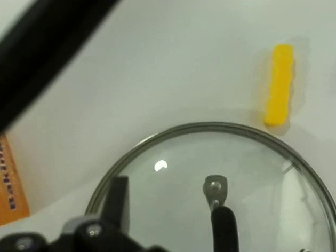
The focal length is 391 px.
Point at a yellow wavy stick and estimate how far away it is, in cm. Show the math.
Location: (279, 87)
Edge pixels: (274, 126), (286, 44)
Size in the image = √((286 - 274)² + (126 - 44)²) = 83 px
Physical size ≈ 5.5 cm
Distance from the camera = focal length × physical size / size in the image = 391 × 5.5 / 83 = 25.9 cm
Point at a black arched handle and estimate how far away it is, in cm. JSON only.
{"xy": [224, 240], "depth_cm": 19.7}
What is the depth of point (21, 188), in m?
0.26
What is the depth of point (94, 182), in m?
0.26
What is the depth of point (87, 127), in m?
0.27
